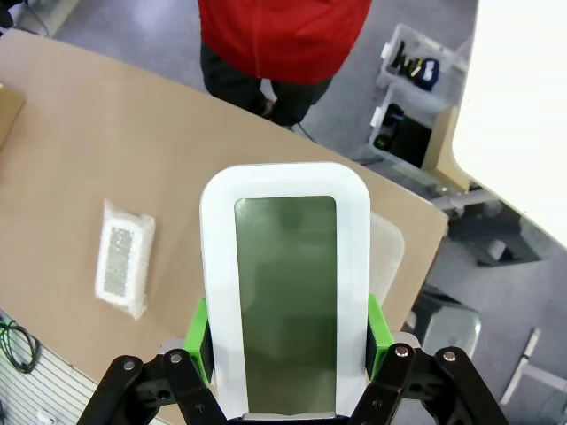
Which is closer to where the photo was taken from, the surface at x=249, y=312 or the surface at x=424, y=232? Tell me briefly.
It looks like the surface at x=249, y=312 is nearer.
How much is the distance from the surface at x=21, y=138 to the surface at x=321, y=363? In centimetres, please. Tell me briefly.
About 74.6 cm, straight-line.
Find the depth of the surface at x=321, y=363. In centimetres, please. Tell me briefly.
About 11.6 cm.
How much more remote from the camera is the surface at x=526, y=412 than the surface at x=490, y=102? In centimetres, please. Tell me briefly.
The gap is 87.4 cm.
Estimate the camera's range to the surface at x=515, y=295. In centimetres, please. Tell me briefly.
149.1 cm.
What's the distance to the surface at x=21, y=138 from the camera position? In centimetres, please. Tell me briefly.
It's roughly 51.8 cm from the lens.
